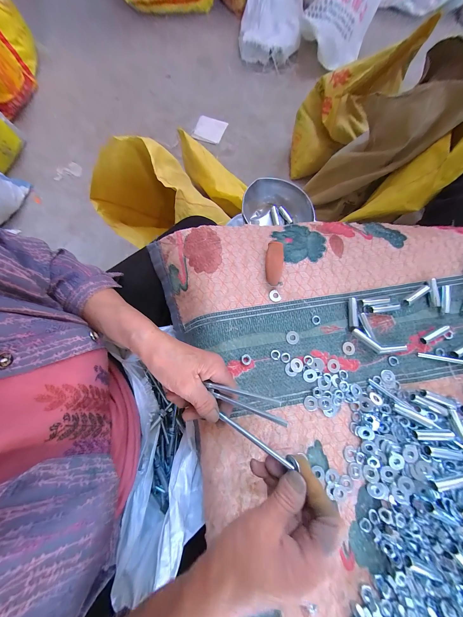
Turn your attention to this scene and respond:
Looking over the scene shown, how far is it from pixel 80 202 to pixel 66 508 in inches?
41.37

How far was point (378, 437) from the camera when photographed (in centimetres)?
26.2

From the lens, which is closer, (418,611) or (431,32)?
(418,611)

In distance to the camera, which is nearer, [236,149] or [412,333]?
[412,333]

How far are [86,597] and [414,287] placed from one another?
1.989 feet

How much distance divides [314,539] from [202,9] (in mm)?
1442

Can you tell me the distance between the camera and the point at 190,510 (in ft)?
1.05

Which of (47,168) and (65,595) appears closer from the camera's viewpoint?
(65,595)

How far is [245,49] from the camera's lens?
94.3cm

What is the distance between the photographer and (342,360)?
0.29 metres

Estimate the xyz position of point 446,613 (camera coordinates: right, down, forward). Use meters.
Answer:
(0.229, 0.325, 0.217)

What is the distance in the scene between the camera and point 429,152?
0.48m

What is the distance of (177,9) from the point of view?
79.0 cm

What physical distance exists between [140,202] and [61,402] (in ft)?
1.92

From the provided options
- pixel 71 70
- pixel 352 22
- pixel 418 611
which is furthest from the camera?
pixel 352 22

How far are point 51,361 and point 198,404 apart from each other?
0.15 meters

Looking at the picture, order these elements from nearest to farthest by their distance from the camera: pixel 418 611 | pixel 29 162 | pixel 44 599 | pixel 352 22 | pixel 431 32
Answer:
pixel 44 599
pixel 418 611
pixel 431 32
pixel 29 162
pixel 352 22

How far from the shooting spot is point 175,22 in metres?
0.77

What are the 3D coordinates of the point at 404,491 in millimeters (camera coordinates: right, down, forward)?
(206, 218, 243)

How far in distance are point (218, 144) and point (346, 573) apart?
4.111 ft

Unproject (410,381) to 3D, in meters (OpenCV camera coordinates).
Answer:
(0.253, 0.104, 0.288)

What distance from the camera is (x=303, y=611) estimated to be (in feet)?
0.73

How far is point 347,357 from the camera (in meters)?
0.29
